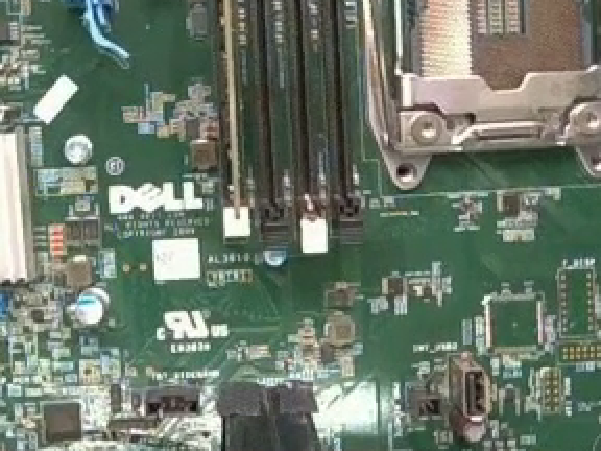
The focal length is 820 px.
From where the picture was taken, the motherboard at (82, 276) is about 22.9 cm away.
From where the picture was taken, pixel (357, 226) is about 22.0 cm away.
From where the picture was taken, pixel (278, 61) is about 22.9 cm away.
